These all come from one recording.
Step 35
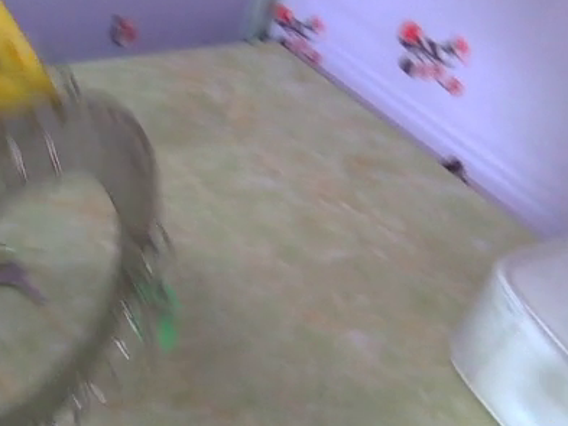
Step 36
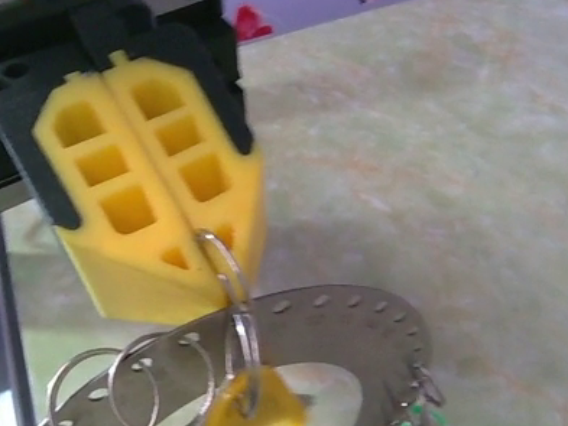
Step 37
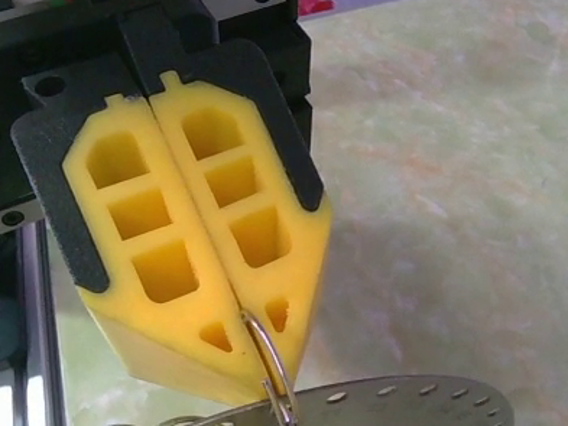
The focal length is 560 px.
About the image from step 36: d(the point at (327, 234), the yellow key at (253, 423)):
0.294 m.
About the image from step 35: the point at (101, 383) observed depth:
0.369 m.
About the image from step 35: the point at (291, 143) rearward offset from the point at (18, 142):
0.512 m.
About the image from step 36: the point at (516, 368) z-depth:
0.322 m.
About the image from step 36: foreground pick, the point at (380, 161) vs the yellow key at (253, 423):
The yellow key at (253, 423).
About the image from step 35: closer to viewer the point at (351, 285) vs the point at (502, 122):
The point at (351, 285).
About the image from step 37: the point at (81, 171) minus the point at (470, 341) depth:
-0.220 m.
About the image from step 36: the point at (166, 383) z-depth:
0.126 m.
